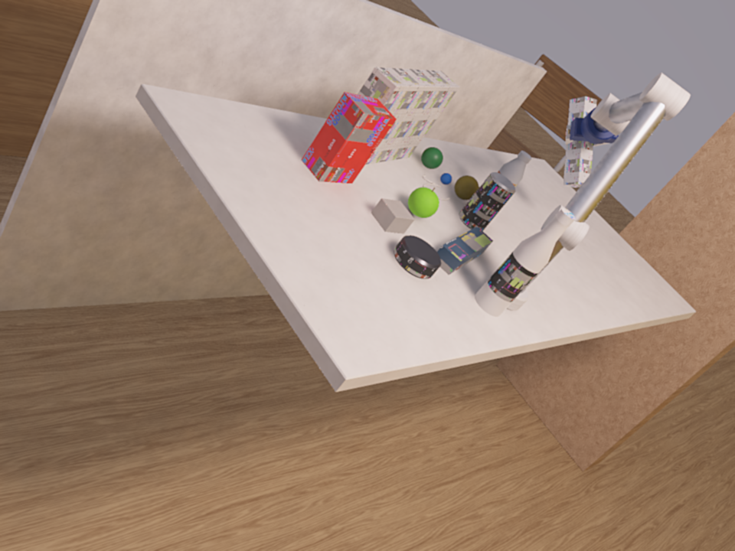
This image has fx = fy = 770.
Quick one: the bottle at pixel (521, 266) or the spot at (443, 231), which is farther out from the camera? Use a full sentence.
From the camera's viewpoint, the farther of the spot at (443, 231) and the bottle at pixel (521, 266) is the spot at (443, 231).
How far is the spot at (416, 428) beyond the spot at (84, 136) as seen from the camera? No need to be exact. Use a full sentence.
With the spot at (84, 136) set to zero depth, the spot at (416, 428) sits at 0.8 metres.
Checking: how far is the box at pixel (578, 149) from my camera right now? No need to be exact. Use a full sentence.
Seen from the camera, the box at pixel (578, 149) lies at a depth of 1.8 metres.
